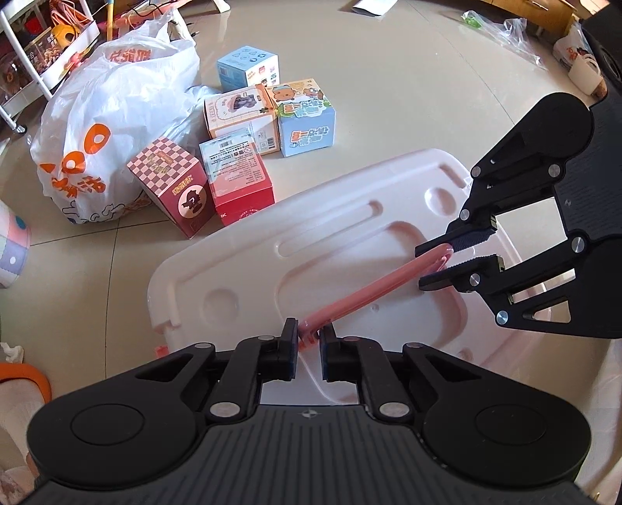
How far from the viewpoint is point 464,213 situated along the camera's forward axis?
5.85 inches

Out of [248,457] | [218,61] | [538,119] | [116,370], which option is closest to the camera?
[248,457]

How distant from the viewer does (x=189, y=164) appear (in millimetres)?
286

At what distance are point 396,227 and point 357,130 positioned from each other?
306mm

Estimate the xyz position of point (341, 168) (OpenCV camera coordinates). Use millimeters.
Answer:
(48, -127, 408)

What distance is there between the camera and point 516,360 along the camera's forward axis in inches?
6.27

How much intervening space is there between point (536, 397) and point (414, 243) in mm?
150

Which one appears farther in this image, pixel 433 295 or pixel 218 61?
pixel 218 61

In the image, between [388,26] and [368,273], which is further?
[388,26]

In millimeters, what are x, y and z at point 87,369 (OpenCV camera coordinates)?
(-313, 161, 295)

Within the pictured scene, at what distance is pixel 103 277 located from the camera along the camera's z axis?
345 mm

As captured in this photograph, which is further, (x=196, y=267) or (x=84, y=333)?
(x=84, y=333)

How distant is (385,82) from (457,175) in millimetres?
403

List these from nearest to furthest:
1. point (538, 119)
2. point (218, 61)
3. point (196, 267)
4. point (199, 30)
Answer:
point (538, 119) < point (196, 267) < point (218, 61) < point (199, 30)

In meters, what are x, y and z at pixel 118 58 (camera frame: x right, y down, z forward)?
(-0.288, -0.298, 0.286)

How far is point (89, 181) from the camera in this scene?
27.6 cm

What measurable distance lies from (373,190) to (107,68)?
0.395 meters

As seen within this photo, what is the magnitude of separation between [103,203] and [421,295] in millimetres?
387

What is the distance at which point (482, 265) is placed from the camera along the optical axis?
0.133m

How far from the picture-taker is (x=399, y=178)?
0.693ft

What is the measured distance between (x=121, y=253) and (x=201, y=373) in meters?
0.373

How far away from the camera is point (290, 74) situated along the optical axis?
19.84 inches

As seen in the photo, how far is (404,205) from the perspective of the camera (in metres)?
0.203
